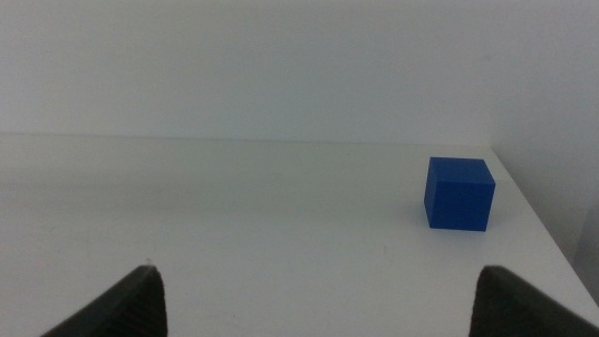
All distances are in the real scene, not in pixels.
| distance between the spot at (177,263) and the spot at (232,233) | 6.1 cm |
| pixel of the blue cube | (460,193) |
